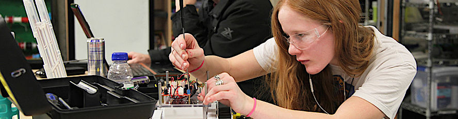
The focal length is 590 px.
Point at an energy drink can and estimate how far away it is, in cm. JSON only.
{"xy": [96, 57], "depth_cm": 225.7}
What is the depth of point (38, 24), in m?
2.013
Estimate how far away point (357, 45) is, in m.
2.096
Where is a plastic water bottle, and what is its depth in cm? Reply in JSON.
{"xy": [120, 69], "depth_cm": 225.9}
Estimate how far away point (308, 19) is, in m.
2.057
